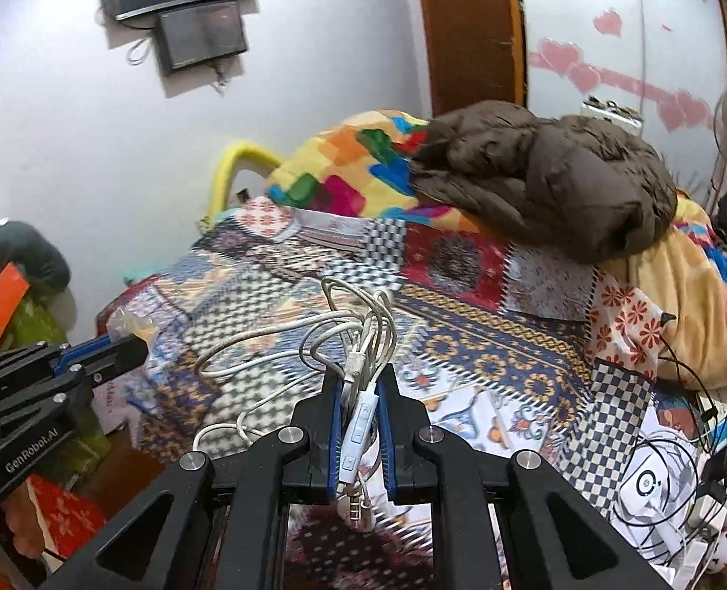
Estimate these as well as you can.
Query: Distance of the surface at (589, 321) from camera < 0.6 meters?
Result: yep
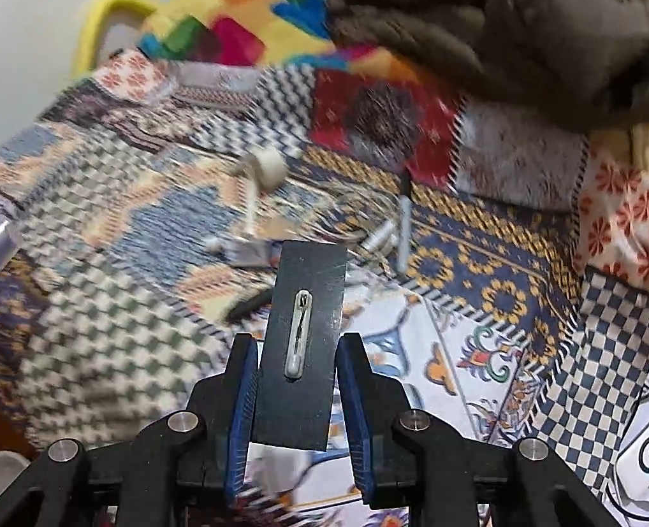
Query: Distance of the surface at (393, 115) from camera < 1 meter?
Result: yep
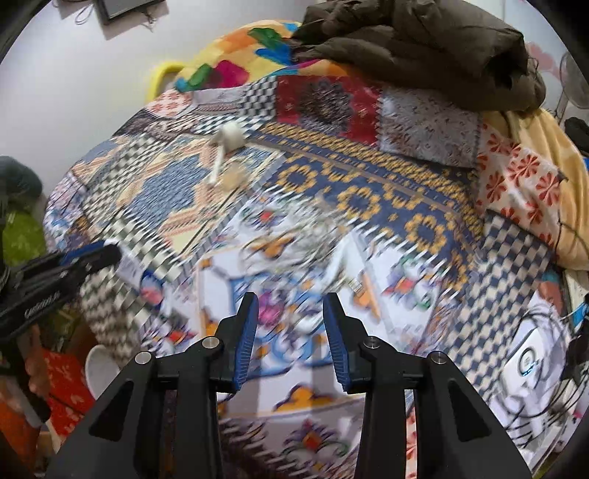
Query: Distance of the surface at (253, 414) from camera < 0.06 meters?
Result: nope
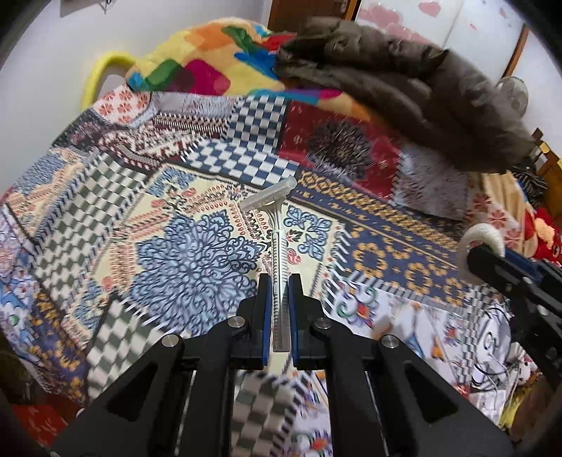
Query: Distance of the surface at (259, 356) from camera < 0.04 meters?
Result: nope
